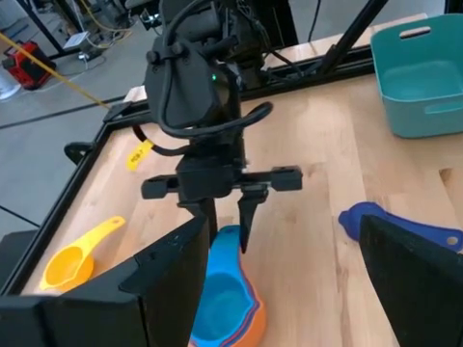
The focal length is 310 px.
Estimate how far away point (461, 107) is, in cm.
38.3
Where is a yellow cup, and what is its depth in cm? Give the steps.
Position in the image: (68, 269)
Endpoints: (73, 242), (93, 268)
Span in pixels = sqrt((93 - 73)^2 + (268 - 242)^2) = 33 px
Physical span: about 4.9 cm
Distance from the camera = focal length * physical span / span in pixels = 310 * 4.9 / 33 = 46.0 cm
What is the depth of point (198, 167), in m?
0.290
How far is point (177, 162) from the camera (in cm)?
58.0
